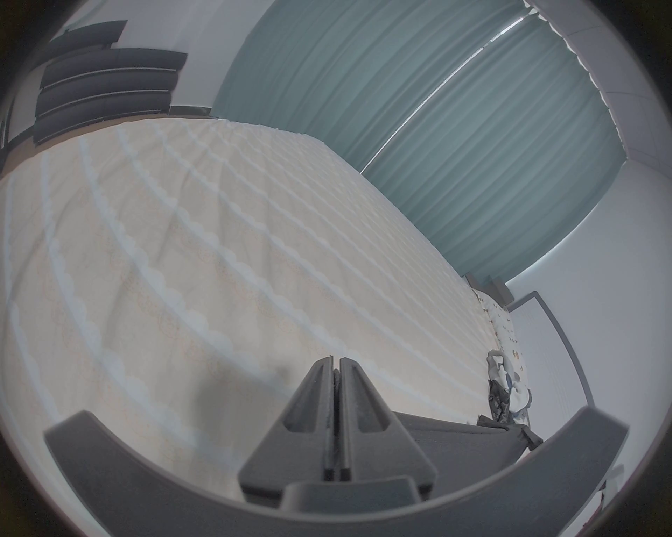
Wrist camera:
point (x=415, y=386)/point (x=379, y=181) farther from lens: Point (x=379, y=181).
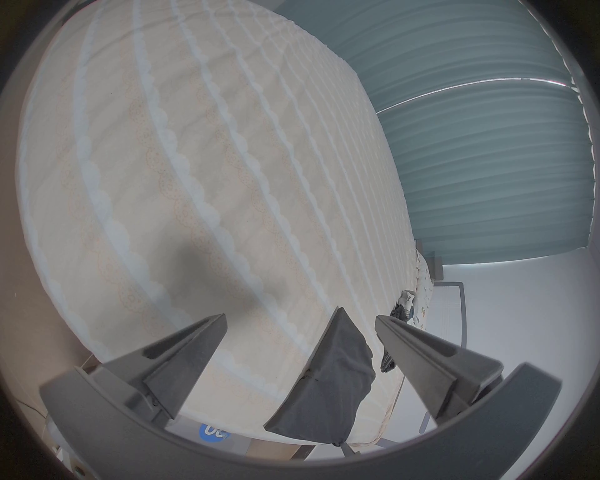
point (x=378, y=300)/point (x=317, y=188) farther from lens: Point (x=378, y=300).
